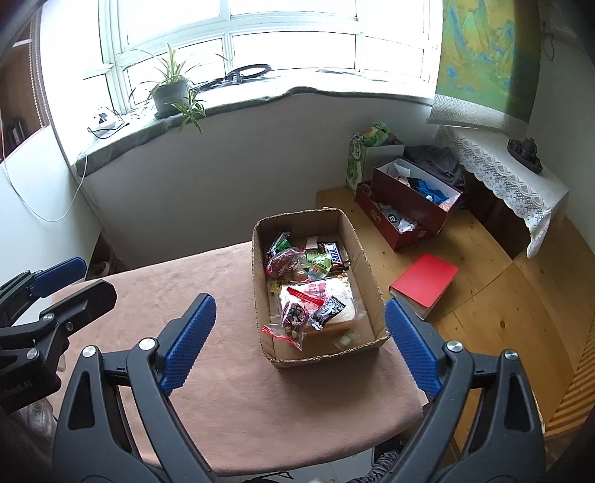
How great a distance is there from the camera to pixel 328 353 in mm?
298

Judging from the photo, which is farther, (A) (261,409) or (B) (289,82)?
(B) (289,82)

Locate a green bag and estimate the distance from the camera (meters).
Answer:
(363, 156), 0.809 meters

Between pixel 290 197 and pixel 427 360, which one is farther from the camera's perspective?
pixel 290 197

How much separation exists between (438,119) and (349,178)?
0.542 m

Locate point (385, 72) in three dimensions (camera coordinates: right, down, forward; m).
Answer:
(0.661, -1.250, 1.347)

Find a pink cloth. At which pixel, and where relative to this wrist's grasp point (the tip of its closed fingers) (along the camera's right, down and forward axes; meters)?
(316, 409), offset (0.023, 0.202, 0.117)

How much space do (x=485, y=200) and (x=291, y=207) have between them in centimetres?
108.7

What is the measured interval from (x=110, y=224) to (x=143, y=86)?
36.58 inches

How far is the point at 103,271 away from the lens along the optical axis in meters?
0.692

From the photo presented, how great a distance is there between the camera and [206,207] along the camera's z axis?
851mm

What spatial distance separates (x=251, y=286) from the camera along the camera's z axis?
0.393 meters

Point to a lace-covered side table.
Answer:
(513, 175)

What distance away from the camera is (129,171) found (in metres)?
0.626

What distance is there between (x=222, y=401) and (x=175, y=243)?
2.692 feet

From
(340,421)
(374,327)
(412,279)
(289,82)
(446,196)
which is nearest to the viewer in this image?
(340,421)

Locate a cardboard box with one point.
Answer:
(358, 253)

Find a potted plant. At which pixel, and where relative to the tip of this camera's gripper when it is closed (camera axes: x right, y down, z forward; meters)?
(169,93), offset (-0.424, -0.499, 0.428)

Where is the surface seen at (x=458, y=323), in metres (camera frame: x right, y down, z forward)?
(0.484, 0.271, 0.535)

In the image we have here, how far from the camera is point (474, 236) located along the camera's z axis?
30.42 inches

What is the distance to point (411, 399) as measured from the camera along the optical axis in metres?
0.235

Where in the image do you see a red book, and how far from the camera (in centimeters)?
(424, 282), 60.3 centimeters

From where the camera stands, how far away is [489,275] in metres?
0.637
